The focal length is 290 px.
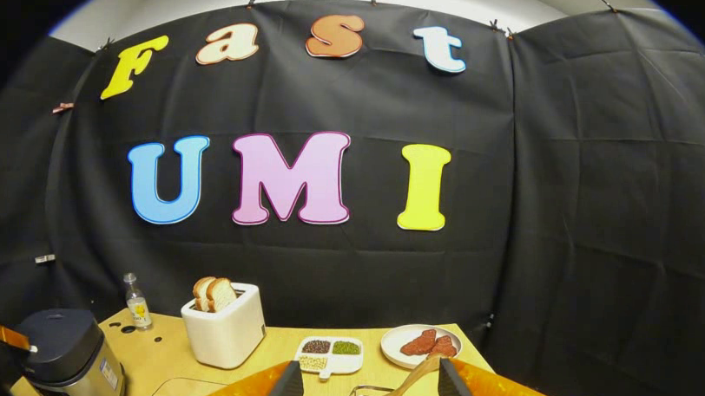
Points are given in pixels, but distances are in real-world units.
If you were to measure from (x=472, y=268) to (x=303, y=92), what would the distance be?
2.891ft

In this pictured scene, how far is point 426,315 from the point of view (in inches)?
32.96

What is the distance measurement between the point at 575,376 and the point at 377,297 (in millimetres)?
757

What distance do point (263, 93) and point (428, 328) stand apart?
932 mm

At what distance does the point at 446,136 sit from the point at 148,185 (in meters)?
1.01

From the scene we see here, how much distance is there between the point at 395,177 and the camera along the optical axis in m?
0.86

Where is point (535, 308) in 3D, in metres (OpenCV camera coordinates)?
(0.623, 0.402, 0.726)

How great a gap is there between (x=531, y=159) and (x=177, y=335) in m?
1.35

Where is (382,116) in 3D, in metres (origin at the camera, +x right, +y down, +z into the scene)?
(0.093, -0.305, 0.873)

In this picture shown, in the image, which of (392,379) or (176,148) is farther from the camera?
(176,148)

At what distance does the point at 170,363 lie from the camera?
0.43 m

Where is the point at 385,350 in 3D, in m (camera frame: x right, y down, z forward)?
(0.069, 0.379, 0.526)

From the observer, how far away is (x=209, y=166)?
77.8cm

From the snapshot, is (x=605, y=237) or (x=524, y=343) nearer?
(x=605, y=237)

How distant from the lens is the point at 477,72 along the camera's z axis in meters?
0.96

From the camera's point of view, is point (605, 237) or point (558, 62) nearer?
point (605, 237)

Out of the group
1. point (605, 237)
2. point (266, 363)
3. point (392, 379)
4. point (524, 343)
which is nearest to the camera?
point (392, 379)

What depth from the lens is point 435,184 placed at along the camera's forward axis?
0.88 m

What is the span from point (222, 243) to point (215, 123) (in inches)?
17.01

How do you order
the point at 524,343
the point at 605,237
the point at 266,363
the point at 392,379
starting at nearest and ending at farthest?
the point at 392,379 → the point at 266,363 → the point at 605,237 → the point at 524,343

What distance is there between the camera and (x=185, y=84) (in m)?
0.77

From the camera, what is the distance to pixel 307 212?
81.1cm

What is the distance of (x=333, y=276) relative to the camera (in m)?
0.81
